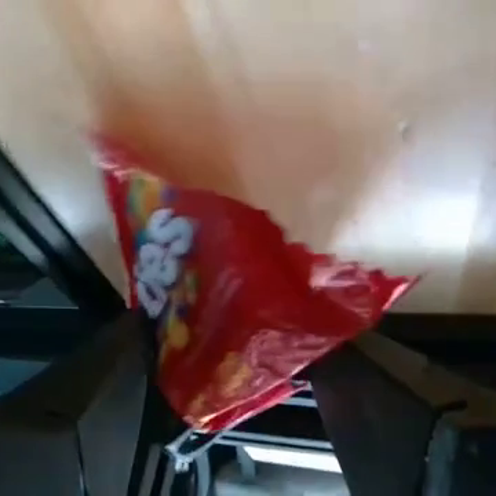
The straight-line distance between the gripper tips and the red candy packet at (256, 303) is 2.1 cm.
